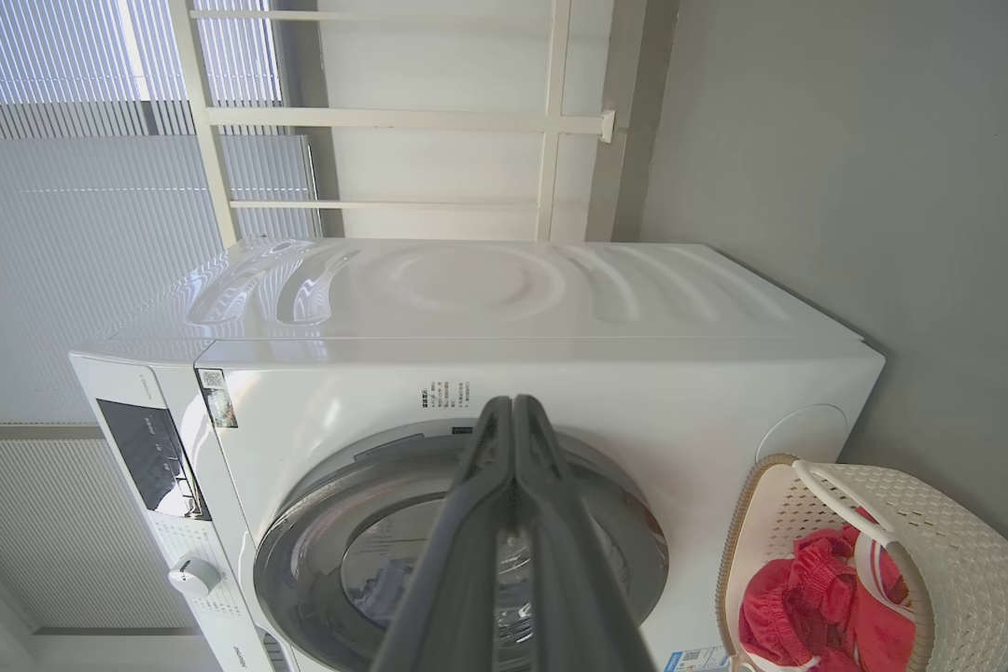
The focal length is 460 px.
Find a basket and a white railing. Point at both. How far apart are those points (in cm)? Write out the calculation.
Basket: at (966, 570), depth ≈ 30.6 cm
White railing: at (551, 124), depth ≈ 103.5 cm
Offset across the image ≈ 68.8 cm
Depth offset = 103.5 − 30.6 = 72.9 cm
Total distance = √(offset across the image² + depth offset²) = √(68.8² + 72.9²) = 100.2 cm
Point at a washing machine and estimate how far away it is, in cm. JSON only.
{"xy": [289, 388], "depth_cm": 40.5}
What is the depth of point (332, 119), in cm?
101.6
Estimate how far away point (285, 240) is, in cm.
69.9
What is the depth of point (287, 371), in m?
0.40
